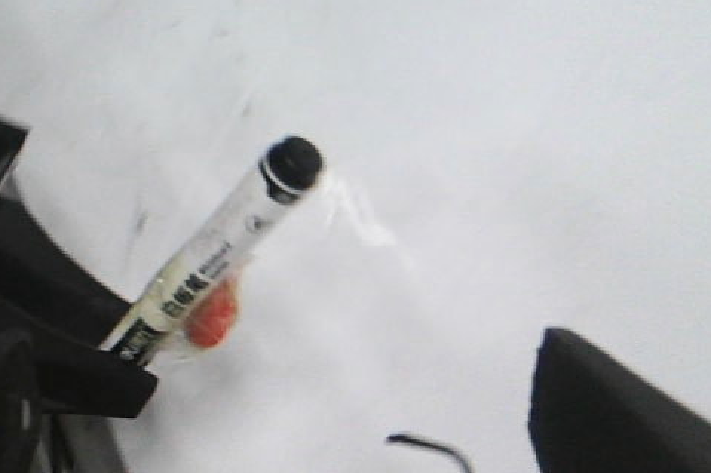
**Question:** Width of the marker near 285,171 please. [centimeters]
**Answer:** 1.2 centimeters

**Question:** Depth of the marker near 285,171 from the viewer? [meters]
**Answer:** 0.171 meters

